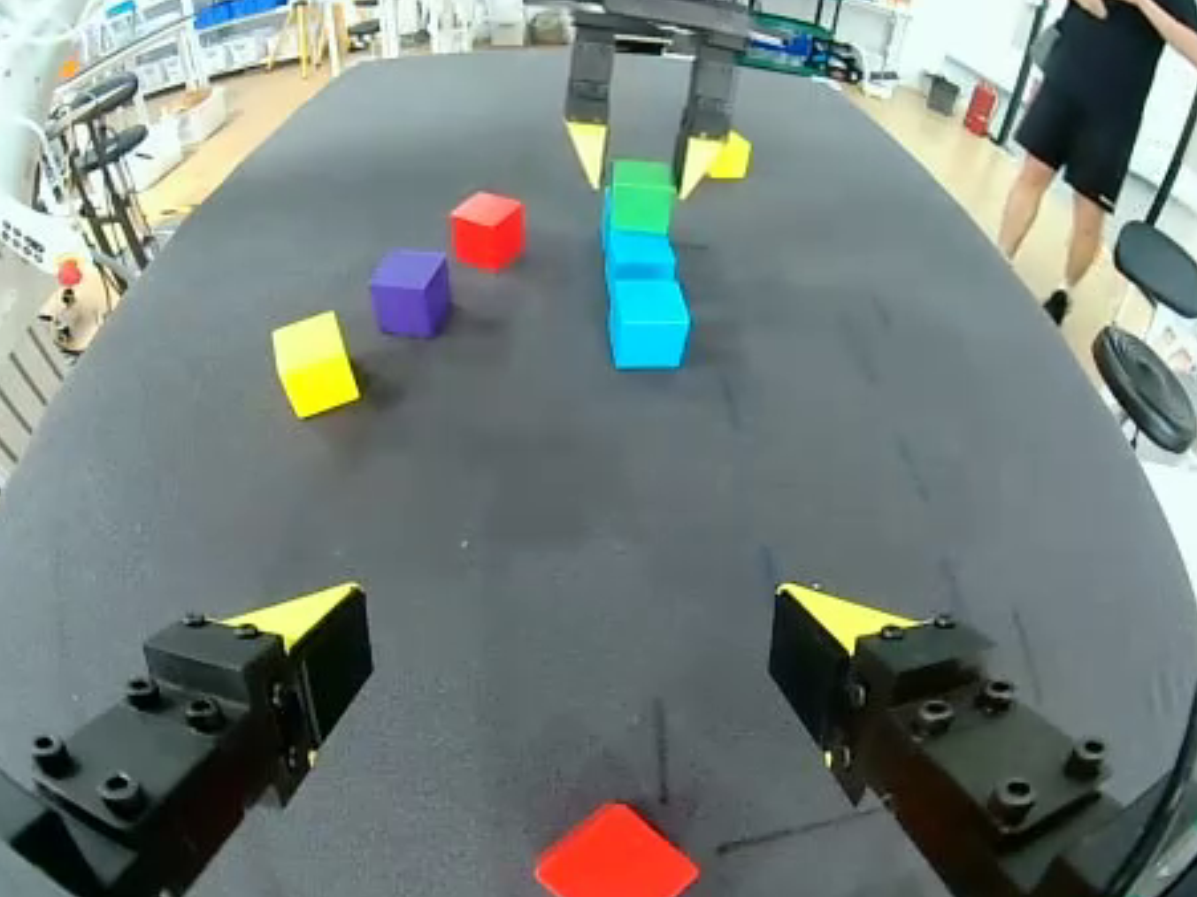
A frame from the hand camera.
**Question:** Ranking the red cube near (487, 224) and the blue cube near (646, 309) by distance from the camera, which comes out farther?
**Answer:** the red cube

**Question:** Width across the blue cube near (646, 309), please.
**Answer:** 3.3 cm

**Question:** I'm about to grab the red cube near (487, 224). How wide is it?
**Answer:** 4.0 cm

